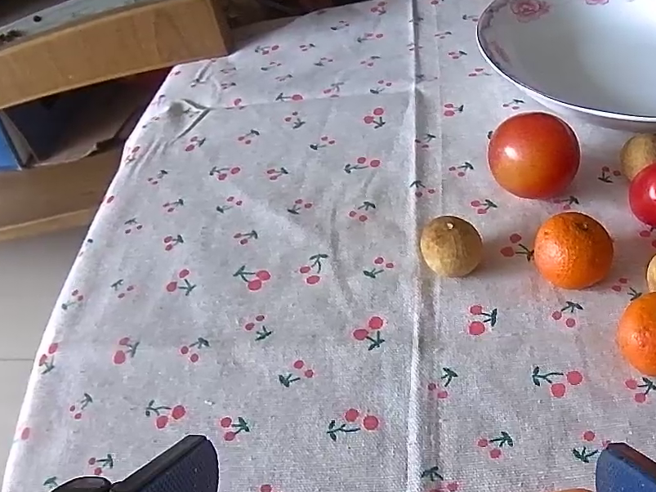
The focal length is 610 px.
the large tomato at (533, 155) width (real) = 1.7 in
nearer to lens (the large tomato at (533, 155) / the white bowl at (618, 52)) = the large tomato
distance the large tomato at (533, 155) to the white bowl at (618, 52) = 6.2 in
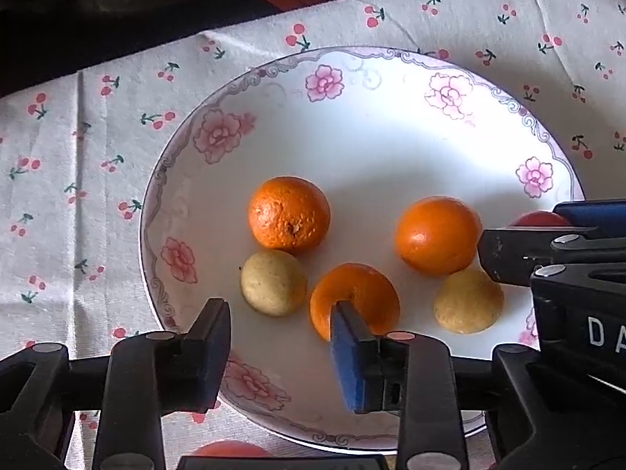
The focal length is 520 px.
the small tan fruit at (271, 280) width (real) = 1.0 in
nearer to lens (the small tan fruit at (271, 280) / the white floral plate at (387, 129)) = the small tan fruit
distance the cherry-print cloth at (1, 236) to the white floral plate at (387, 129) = 8.0 in
